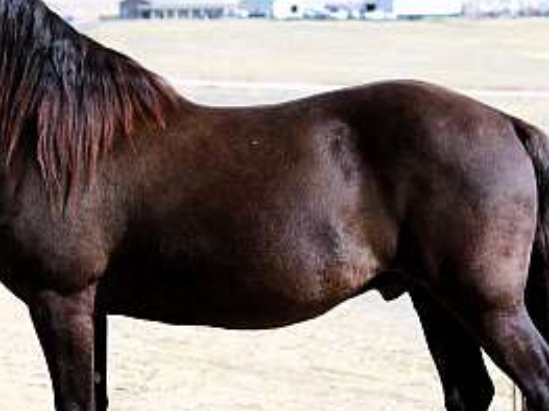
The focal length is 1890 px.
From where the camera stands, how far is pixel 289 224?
7.41 meters

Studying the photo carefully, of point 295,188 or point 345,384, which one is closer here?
point 295,188

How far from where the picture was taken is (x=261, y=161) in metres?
7.51

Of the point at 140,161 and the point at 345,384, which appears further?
the point at 345,384

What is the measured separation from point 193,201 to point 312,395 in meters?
5.45

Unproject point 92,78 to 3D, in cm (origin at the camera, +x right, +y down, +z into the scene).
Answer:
(-75, -53, 775)

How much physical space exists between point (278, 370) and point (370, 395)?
1.18 meters

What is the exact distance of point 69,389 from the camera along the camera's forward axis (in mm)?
7663

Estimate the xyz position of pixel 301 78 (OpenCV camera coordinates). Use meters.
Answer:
(1.12, -5.26, 78.06)

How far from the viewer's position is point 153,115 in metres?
7.72

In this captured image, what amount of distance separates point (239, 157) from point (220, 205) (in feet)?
0.70

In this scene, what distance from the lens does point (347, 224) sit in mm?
7353

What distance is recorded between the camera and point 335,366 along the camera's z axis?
1408 centimetres

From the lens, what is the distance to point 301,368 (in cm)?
1396

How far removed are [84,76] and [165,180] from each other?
23.1 inches

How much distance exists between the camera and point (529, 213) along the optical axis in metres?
7.33

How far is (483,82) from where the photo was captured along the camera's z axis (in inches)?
3027

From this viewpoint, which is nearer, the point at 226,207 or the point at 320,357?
the point at 226,207

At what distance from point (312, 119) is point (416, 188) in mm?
557

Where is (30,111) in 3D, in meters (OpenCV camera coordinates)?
(-1.00, -0.39, 7.70)

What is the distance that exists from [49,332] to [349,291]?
1230mm
